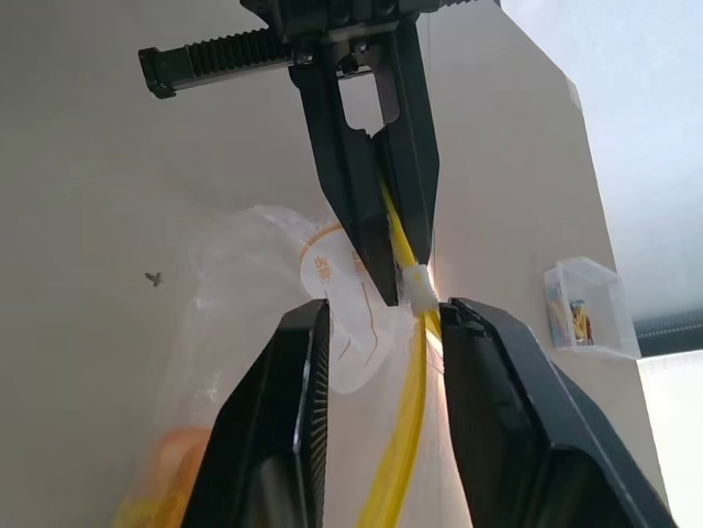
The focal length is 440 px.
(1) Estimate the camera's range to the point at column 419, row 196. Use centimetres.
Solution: 12.1 cm
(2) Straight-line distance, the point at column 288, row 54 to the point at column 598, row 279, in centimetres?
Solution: 47.4 cm
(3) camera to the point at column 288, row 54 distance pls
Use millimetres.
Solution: 125 mm
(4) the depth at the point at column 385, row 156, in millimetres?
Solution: 122 mm
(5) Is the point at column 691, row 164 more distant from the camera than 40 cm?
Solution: Yes
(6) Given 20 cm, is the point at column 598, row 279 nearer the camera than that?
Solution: No
